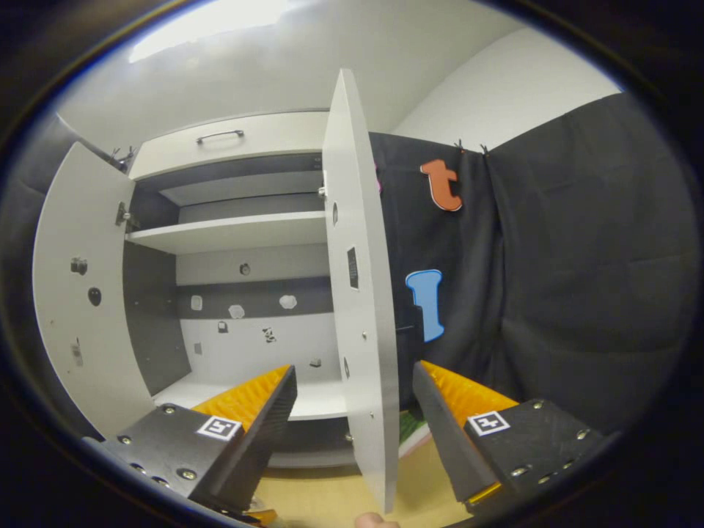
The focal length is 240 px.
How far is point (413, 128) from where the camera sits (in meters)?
1.79

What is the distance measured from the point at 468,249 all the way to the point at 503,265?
8.11 inches

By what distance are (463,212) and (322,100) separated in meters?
1.64

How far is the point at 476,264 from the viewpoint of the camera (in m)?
0.91

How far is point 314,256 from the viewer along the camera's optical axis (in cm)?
74.3

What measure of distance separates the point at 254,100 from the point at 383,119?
127.2cm

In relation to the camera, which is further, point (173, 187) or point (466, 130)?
point (466, 130)

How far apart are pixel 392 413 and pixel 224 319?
66.2cm

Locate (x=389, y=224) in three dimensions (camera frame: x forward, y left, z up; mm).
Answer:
(877, -141, 173)

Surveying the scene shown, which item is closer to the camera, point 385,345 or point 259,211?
point 385,345

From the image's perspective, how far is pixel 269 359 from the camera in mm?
674

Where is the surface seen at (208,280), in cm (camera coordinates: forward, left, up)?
(64.6, 45.4, -5.7)

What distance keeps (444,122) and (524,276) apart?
4.591 ft

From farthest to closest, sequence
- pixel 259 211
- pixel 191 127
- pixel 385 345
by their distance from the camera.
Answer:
pixel 259 211, pixel 191 127, pixel 385 345

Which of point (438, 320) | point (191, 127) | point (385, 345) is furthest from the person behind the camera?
point (438, 320)

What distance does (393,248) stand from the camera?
869 millimetres

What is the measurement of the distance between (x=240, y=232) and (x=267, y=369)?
0.51 meters

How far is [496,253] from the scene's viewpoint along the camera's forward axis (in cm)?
92.9

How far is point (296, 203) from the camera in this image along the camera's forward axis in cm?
71.5

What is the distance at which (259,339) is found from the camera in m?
0.68

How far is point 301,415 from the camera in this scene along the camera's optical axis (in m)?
0.39

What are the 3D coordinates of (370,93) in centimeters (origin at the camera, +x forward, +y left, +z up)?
(153.4, -16.2, 168.3)
